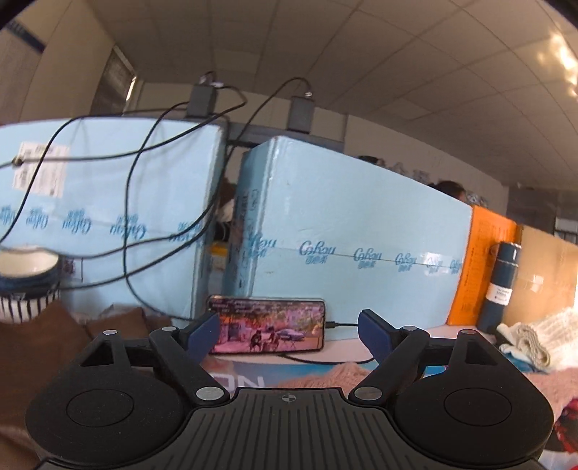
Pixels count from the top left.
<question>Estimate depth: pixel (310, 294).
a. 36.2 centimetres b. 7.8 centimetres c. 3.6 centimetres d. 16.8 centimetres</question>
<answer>a.</answer>
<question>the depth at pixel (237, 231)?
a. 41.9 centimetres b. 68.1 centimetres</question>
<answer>a.</answer>
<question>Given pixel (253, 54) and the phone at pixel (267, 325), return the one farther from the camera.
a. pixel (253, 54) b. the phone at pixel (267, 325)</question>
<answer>a.</answer>
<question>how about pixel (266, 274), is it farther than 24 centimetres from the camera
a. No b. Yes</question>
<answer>b.</answer>
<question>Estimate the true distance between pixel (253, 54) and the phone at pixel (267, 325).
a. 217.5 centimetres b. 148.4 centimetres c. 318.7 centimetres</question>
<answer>c.</answer>
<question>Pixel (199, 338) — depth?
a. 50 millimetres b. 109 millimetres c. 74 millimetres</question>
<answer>b.</answer>
